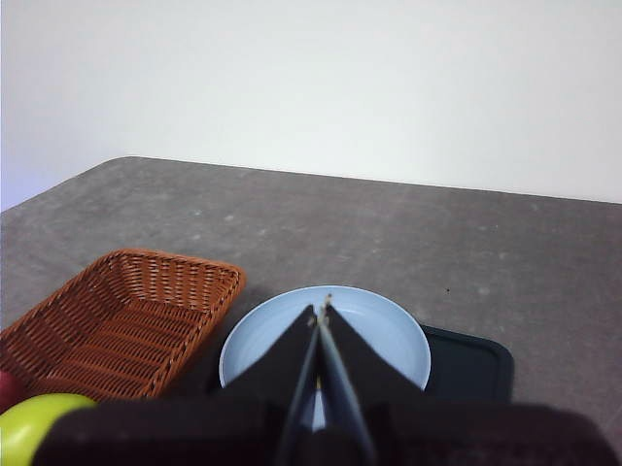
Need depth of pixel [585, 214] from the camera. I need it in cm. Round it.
66 centimetres
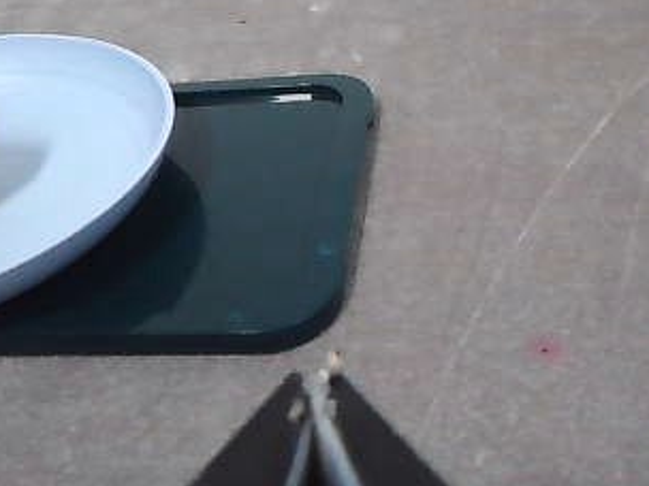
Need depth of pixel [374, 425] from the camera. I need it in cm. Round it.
11 centimetres
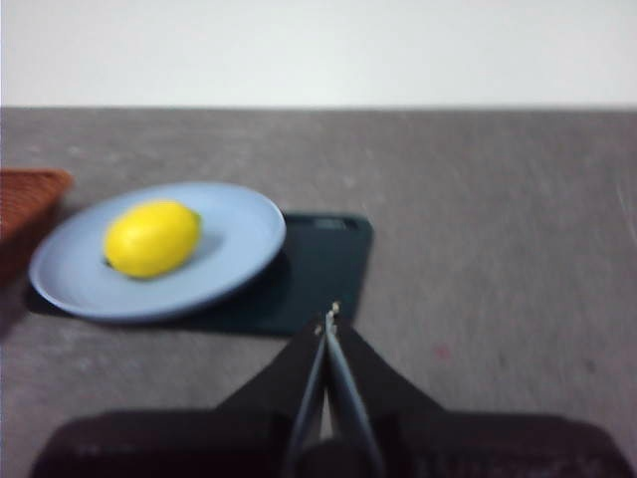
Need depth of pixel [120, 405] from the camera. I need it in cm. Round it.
28 centimetres
